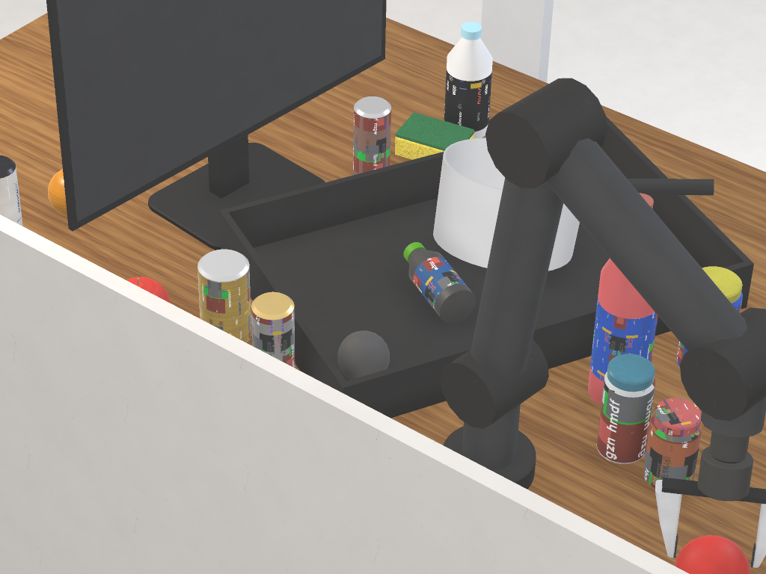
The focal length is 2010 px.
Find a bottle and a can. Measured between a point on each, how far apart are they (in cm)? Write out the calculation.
Bottle: at (439, 283), depth ≈ 265.5 cm
Can: at (371, 134), depth ≈ 283.8 cm
Difference in the image plane ≈ 22.9 cm
Depth difference = 283.8 − 265.5 = 18.3 cm
Straight-line distance = √(difference in the image plane² + depth difference²) = √(22.9² + 18.3²) = 29.3 cm
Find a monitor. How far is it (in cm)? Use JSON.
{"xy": [194, 96], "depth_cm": 270.6}
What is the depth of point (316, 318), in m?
2.673
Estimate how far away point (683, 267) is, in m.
2.084
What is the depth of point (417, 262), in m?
2.694
